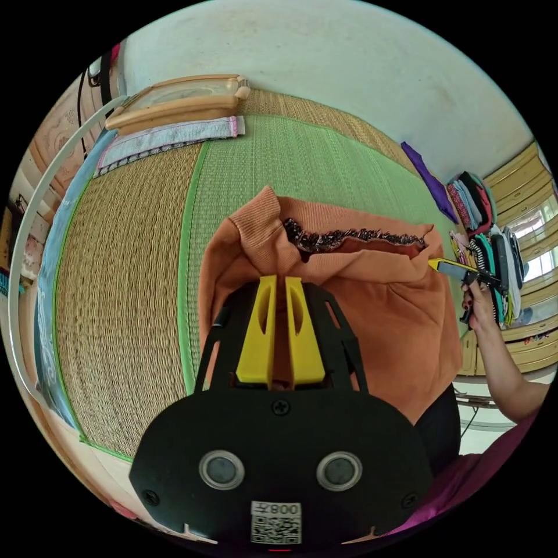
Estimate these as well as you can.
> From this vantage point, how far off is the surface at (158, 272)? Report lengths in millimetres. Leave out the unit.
255
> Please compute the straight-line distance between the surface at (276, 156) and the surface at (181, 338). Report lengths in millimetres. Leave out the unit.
523
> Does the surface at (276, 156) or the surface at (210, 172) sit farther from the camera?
surface at (276, 156)
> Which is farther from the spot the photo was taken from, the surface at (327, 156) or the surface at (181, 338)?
surface at (327, 156)
